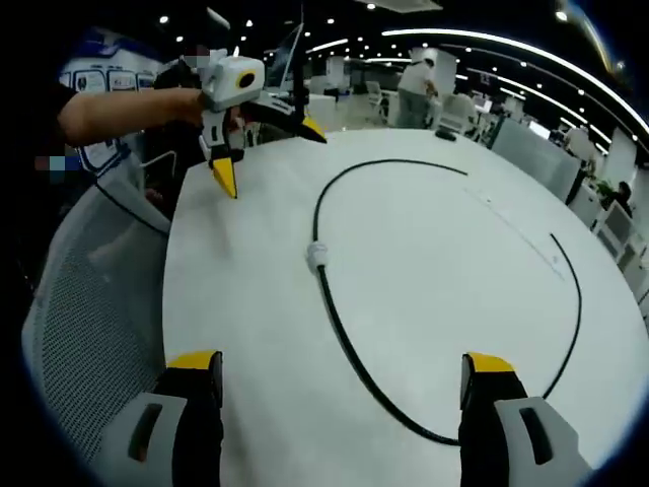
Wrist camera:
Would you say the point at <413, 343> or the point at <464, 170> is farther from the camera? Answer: point at <464, 170>
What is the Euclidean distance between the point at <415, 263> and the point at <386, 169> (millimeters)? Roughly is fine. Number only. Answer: 260
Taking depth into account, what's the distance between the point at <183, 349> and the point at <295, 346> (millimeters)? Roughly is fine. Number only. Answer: 120
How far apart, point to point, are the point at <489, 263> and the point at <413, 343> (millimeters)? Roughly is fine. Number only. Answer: 164
